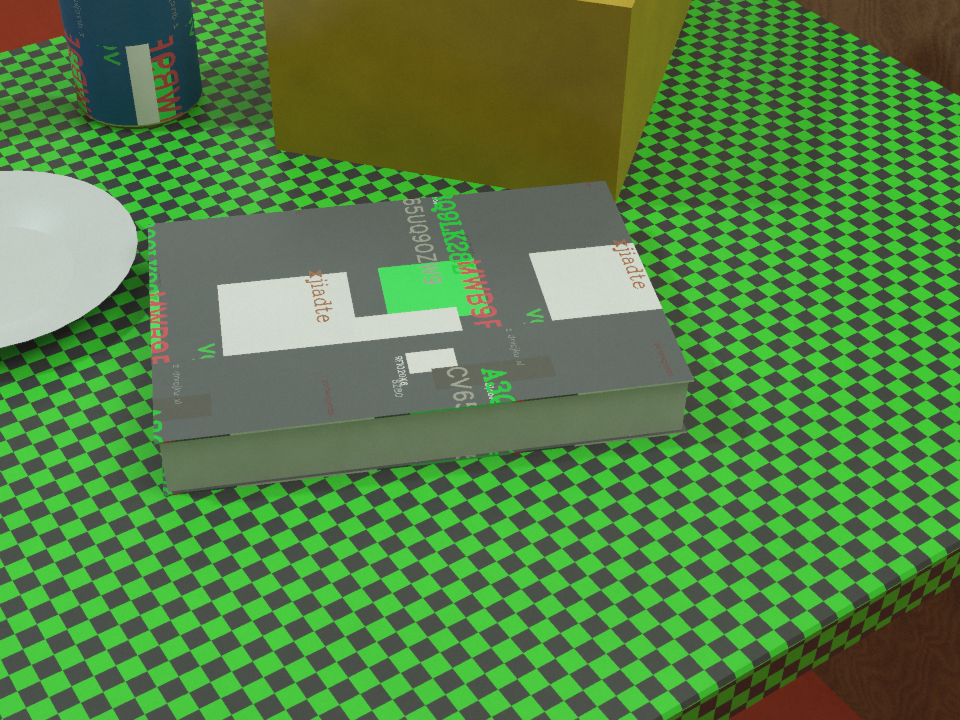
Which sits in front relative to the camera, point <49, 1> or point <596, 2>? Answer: Point <596, 2>
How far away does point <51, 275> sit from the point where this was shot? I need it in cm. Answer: 75.8 cm
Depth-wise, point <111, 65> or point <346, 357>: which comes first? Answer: Point <346, 357>
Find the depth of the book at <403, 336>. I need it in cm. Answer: 68.0 cm
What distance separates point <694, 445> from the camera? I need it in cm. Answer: 67.4 cm
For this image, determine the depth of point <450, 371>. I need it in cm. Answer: 66.2 cm
